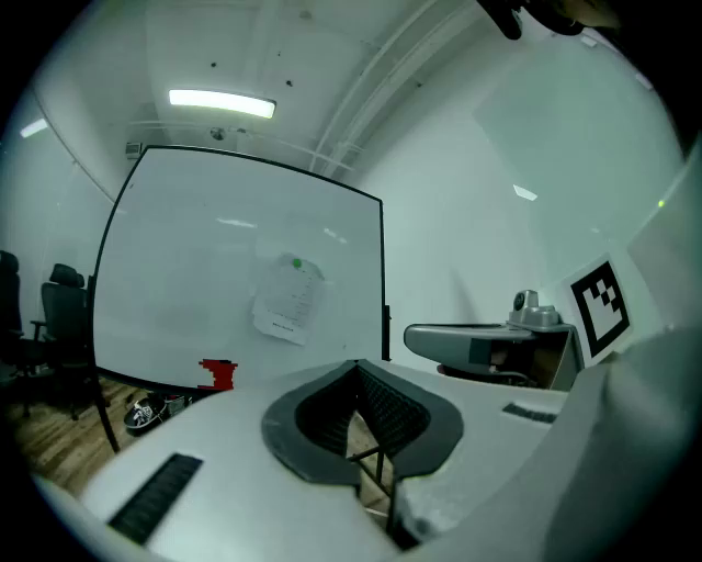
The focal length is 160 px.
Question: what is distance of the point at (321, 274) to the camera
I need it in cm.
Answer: 64.2 centimetres from the camera.

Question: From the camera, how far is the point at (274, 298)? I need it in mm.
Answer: Depth: 542 millimetres.

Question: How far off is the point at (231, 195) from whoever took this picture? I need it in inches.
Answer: Around 19.8 inches.

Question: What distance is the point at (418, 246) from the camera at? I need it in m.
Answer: The point at (418, 246) sits about 1.141 metres away.

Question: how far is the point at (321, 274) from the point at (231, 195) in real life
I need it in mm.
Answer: approx 464 millimetres

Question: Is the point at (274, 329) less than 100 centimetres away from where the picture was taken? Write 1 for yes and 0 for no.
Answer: 1

